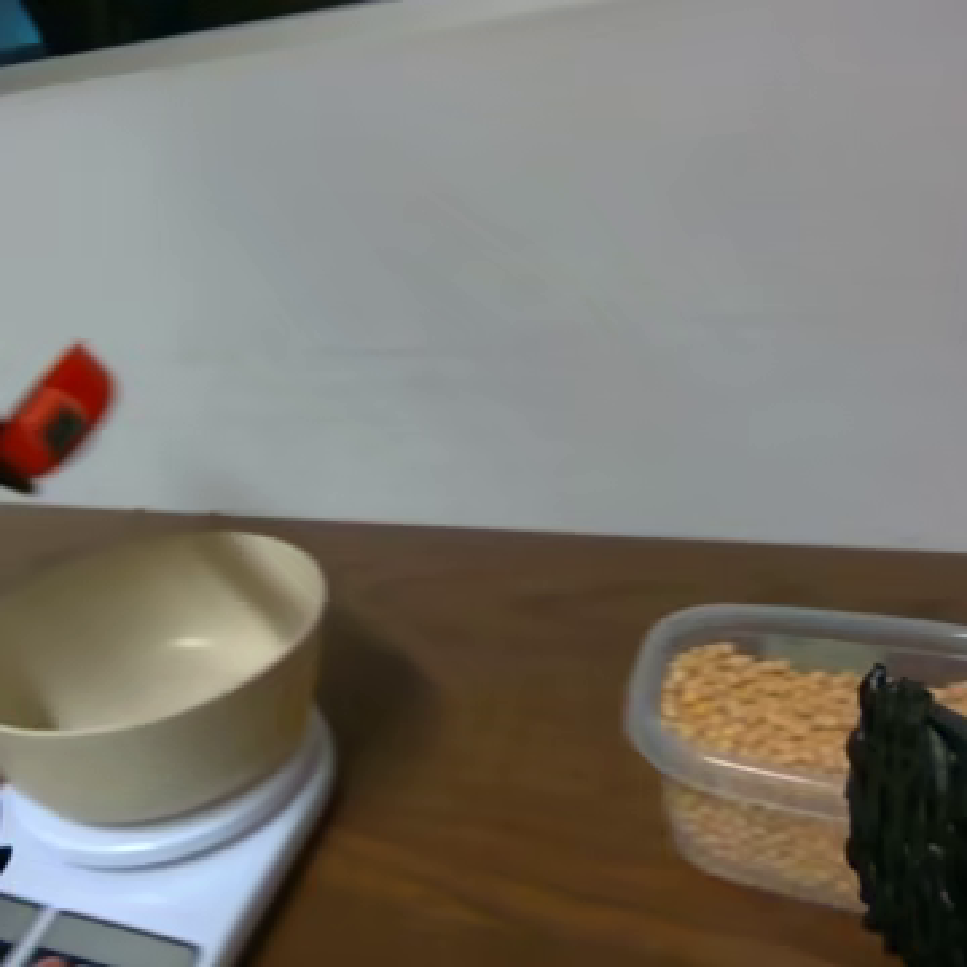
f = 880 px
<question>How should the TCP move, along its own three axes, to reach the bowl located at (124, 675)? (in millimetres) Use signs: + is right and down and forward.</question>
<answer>[-140, 206, 292]</answer>
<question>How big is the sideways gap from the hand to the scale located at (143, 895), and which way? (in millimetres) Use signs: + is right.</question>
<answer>-100</answer>
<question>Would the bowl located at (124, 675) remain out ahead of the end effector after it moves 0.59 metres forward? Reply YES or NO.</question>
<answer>NO</answer>
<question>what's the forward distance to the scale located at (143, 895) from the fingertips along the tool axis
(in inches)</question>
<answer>6.7</answer>
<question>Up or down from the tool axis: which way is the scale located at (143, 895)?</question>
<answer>down</answer>
